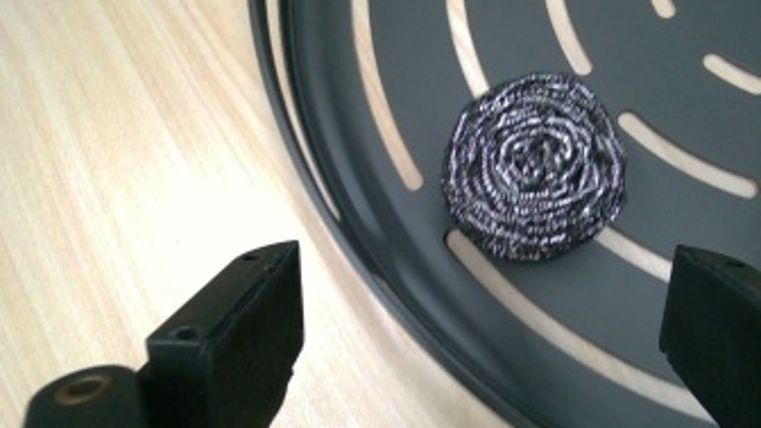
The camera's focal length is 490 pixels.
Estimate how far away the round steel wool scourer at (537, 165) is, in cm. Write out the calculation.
Real size: about 5.6 cm
Opposite edges: (446, 205), (615, 132)
Size in pixels = sqrt((615 - 446)^2 + (205 - 132)^2) = 184 px
Depth = focal length * real size / size in pixels = 490 * 5.6 / 184 = 14.9 cm
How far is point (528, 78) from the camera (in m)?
0.16
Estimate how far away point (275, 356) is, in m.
0.08
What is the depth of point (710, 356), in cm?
8.3
